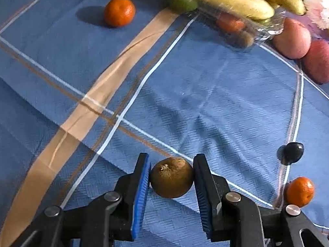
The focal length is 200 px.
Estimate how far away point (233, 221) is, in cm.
6.6
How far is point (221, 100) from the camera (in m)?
0.223
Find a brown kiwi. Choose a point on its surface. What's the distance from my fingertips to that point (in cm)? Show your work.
Where the fingertips would meet: at (168, 157), depth ~ 13.1 cm
Brown kiwi: at (172, 177), depth ~ 10.5 cm
Forward = object depth - fingertip depth = 10.5 - 13.1 = -2.6 cm
Right of the fingertips ~ 0.2 cm
Down from the fingertips ~ 0.5 cm
Distance = sqrt(forward**2 + right**2 + down**2) = sqrt((-2.6)**2 + 0.2**2 + 0.5**2) = 2.7 cm
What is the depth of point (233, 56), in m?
0.260
